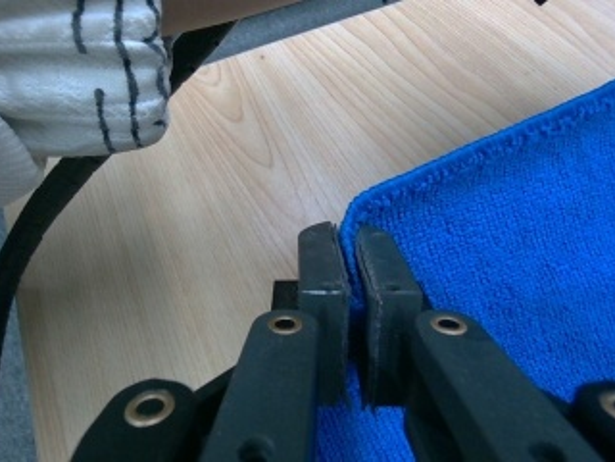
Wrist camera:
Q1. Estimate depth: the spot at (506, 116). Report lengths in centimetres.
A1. 23.2 cm.

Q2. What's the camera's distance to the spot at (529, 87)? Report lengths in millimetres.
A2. Looks like 245 mm.

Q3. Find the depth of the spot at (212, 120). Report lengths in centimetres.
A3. Estimated at 23.9 cm.

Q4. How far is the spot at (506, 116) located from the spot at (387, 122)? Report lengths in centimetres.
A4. I'd say 6.6 cm.

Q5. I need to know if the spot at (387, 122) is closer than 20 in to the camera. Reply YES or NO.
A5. YES.

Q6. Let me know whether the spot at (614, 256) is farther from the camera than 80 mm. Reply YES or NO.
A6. YES.

